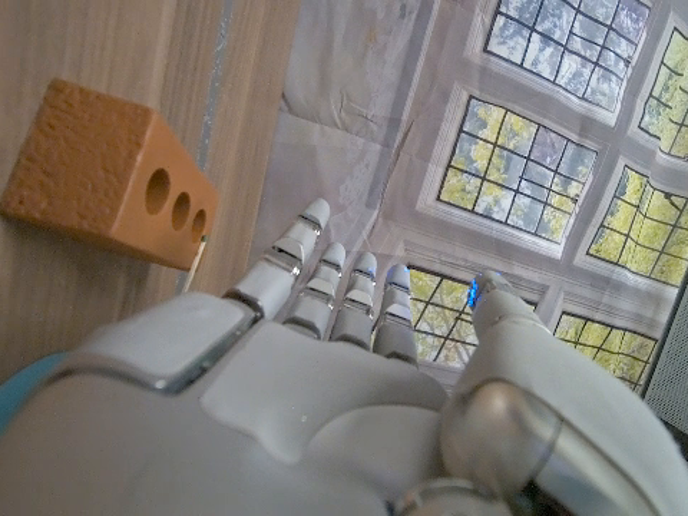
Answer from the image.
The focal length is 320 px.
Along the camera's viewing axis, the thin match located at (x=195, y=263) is 211 mm out.
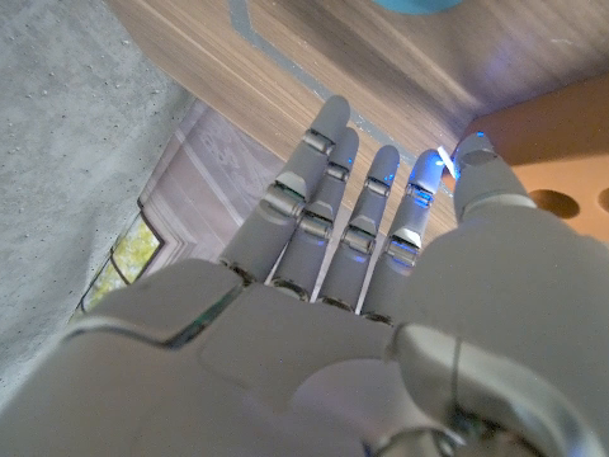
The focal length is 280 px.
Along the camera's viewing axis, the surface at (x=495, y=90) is 129 mm out.
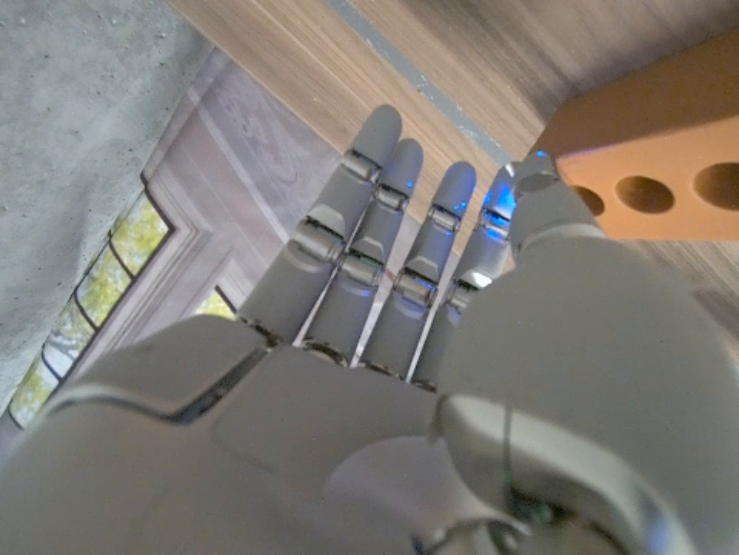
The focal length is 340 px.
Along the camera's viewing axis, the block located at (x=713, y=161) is 99 mm out.
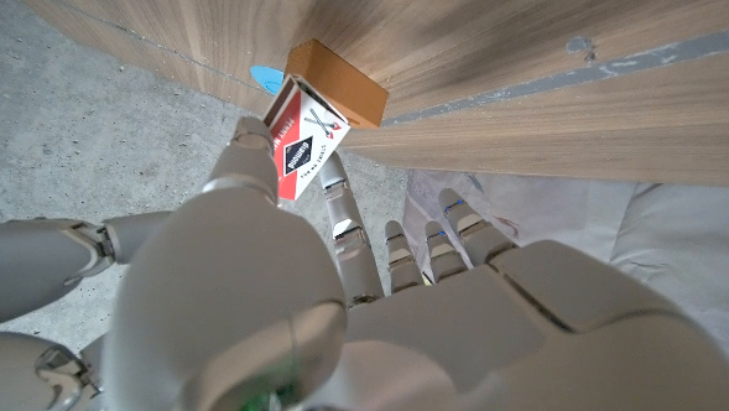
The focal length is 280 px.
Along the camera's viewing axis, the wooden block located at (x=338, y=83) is 273 mm out.
